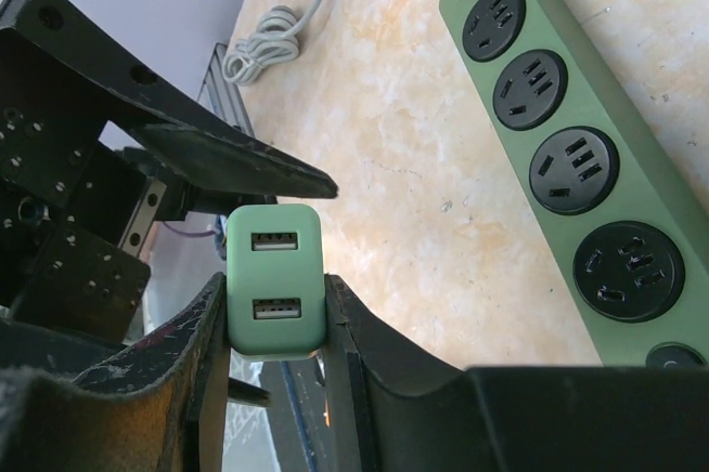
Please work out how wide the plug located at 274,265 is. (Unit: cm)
About 2.5 cm
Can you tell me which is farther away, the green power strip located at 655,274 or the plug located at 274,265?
The green power strip
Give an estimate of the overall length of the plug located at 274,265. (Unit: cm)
About 4.0 cm
